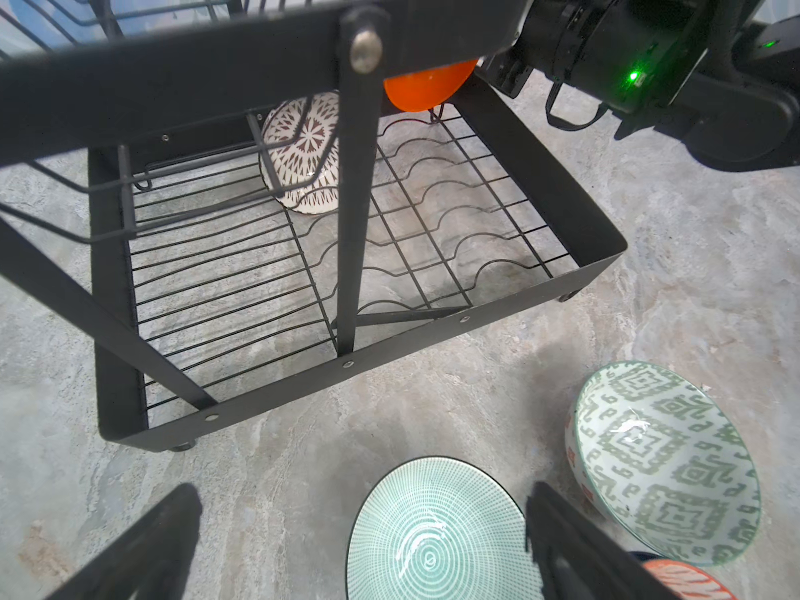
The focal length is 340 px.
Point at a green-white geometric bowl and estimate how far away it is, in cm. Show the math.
Pixel: (659, 459)
Opposite edges: (622, 524), (713, 402)
Size in pixels = √((713 − 622)² + (524 − 402)²) = 152 px
Real size ≈ 10.6 cm
Distance = focal length × real size ÷ size in pixels = 340 × 10.6 ÷ 152 = 23.7 cm
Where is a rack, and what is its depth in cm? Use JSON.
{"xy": [249, 301], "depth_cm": 32.1}
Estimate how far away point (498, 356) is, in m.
0.31
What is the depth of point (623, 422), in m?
0.28
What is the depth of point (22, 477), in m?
0.25
